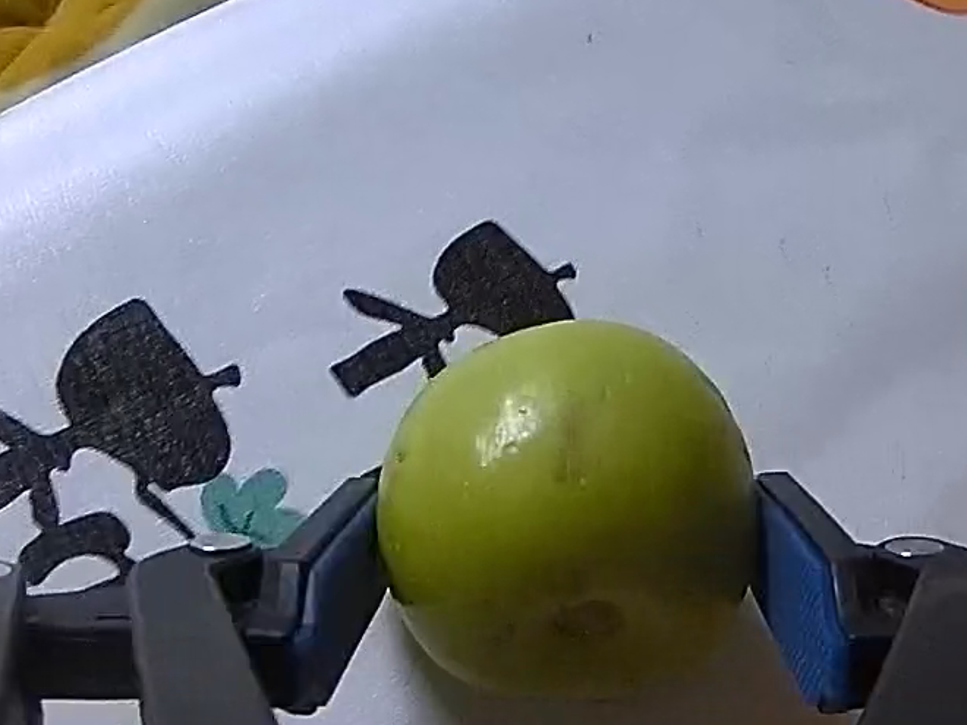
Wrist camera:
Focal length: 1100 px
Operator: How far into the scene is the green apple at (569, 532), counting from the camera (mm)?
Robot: 118 mm.
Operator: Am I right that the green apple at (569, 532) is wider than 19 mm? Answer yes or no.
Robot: Yes.
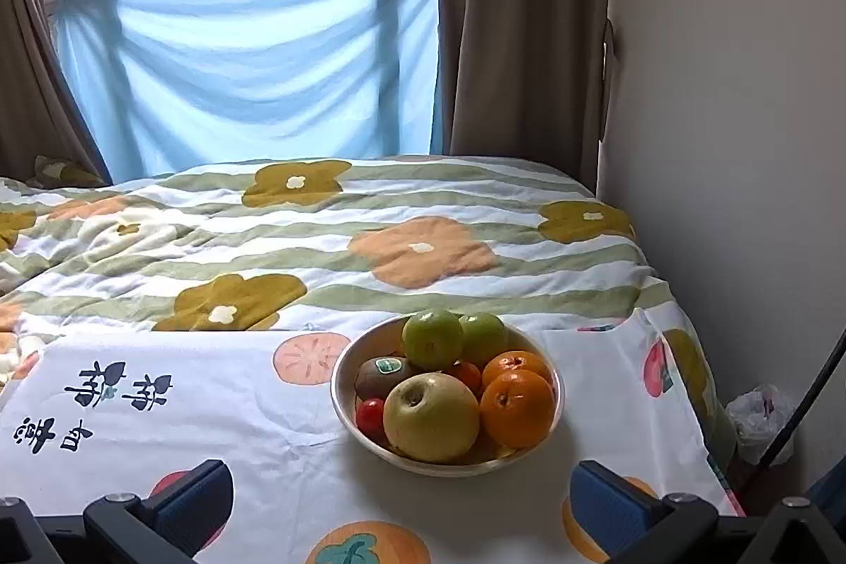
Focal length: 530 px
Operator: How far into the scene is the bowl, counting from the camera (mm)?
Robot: 496 mm.
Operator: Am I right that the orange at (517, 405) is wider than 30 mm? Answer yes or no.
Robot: Yes.
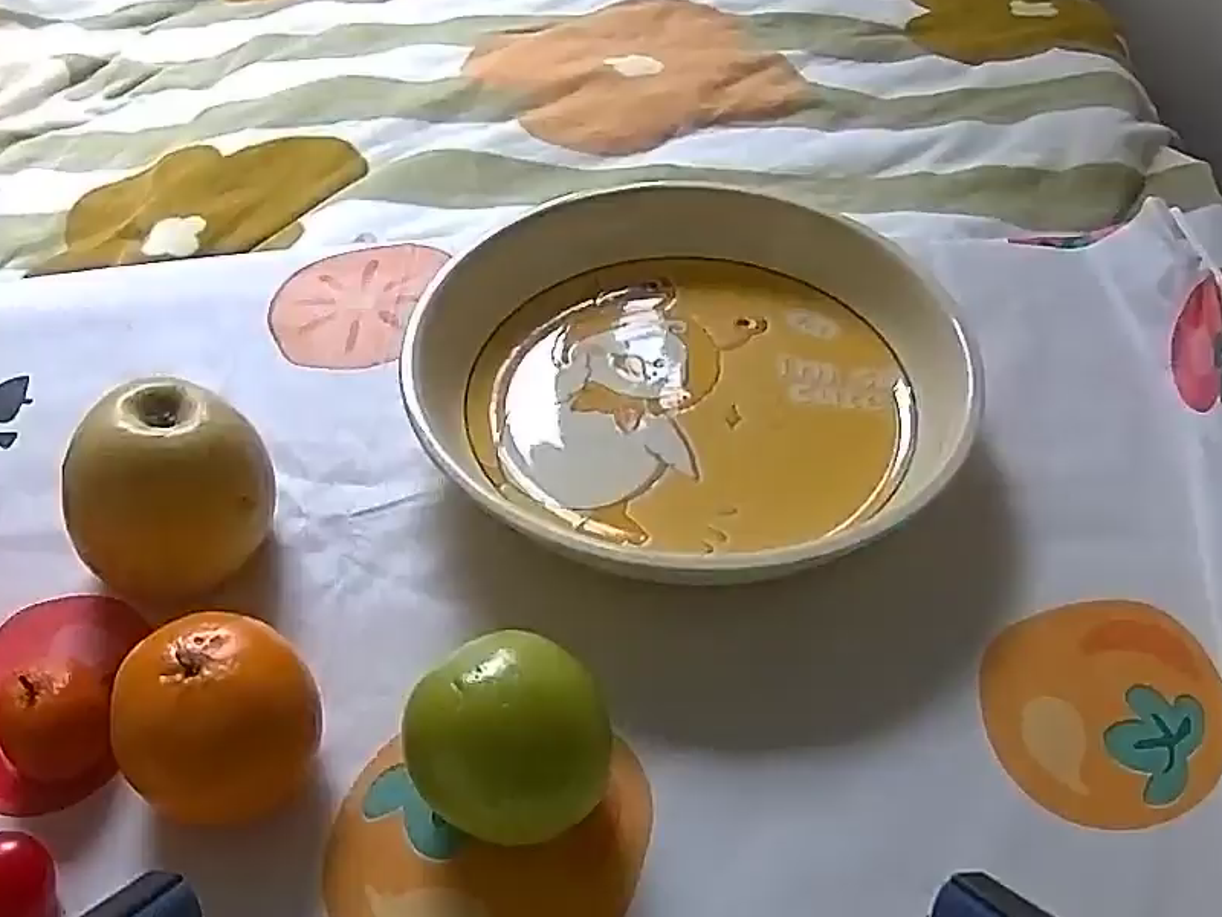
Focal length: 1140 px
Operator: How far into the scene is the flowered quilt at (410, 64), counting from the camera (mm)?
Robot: 905 mm.
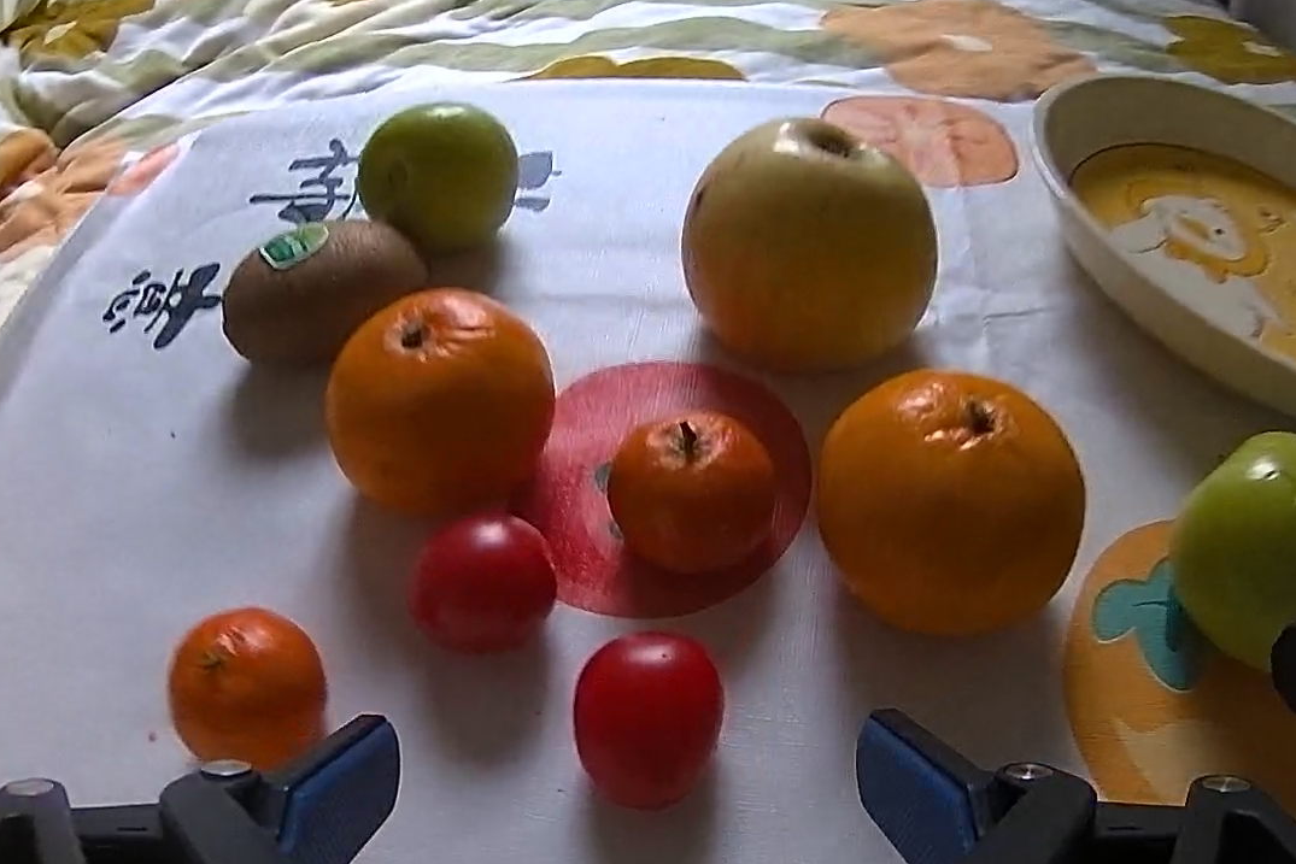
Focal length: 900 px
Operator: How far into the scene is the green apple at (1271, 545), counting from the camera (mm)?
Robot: 156 mm.
